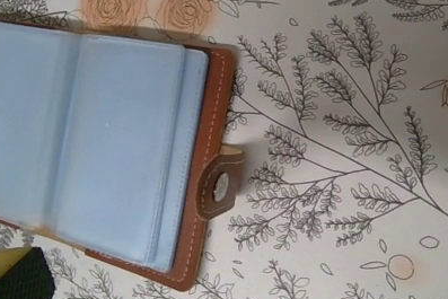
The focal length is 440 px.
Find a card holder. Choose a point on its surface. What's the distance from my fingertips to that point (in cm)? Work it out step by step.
Where the fingertips would meet: at (267, 265), depth ≈ 9.3 cm
Card holder: at (119, 172), depth ≈ 19.4 cm
Forward = object depth - fingertip depth = 19.4 - 9.3 = 10.1 cm
Right of the fingertips ≈ -6.4 cm
Down from the fingertips ≈ -0.3 cm
Total distance = sqrt(forward^2 + right^2 + down^2) = sqrt(10.1^2 + (-6.4)^2 + (-0.3)^2) = 12.0 cm
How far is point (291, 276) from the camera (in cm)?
17.4
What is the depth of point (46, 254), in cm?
22.0
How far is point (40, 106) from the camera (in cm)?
21.3
